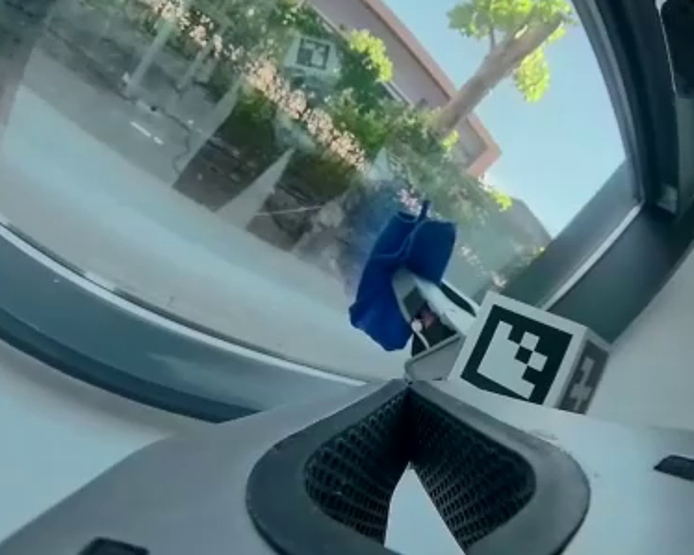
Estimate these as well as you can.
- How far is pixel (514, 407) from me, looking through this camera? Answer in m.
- 0.081 m
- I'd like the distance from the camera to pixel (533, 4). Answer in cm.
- 17.8 cm
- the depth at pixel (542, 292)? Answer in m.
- 0.500 m
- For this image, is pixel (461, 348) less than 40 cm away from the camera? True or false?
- true
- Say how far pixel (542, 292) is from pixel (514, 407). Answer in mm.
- 546 mm
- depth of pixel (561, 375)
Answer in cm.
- 11.7 cm
